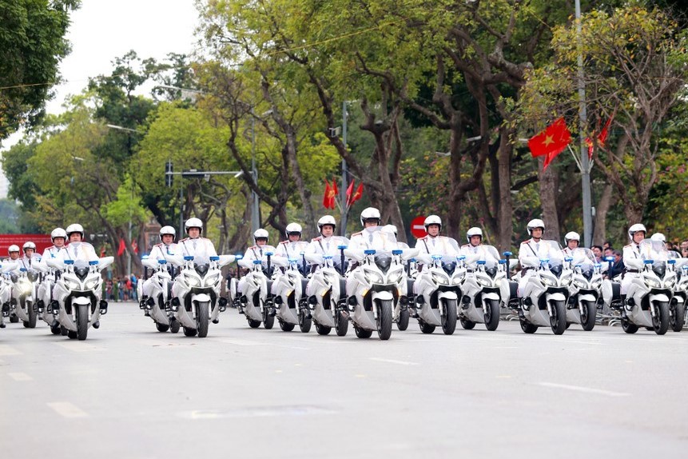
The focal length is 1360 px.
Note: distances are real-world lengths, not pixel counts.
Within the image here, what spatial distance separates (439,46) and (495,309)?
532 inches

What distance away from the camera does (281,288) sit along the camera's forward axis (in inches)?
995

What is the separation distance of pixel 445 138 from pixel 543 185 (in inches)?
633

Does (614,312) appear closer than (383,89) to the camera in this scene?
Yes

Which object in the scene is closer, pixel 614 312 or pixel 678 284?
pixel 678 284

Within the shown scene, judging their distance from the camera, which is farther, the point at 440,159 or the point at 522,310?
the point at 440,159

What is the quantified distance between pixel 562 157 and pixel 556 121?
10.6m

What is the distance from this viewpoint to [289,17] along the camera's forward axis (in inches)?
1714

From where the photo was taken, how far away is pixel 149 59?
7144 cm

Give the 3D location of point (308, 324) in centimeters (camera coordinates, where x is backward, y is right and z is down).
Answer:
(-2488, -64, 173)

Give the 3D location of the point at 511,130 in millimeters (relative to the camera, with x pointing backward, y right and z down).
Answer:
(-37938, 4667, -2745)

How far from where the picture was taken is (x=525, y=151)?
46031 millimetres

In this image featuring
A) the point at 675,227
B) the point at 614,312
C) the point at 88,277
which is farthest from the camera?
the point at 675,227

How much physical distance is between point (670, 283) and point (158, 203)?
5418 cm

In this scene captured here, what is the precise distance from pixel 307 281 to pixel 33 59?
11357 millimetres

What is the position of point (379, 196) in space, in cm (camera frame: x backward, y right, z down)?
(-4297, 111, -104)

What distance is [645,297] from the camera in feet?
77.2

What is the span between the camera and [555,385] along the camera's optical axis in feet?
38.7

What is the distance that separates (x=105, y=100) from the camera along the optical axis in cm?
7550

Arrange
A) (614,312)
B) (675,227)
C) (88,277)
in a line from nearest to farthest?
(88,277)
(614,312)
(675,227)

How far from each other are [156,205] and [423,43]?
40663 millimetres

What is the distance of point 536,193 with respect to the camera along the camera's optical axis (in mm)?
61281

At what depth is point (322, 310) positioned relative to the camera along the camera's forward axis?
22672 mm
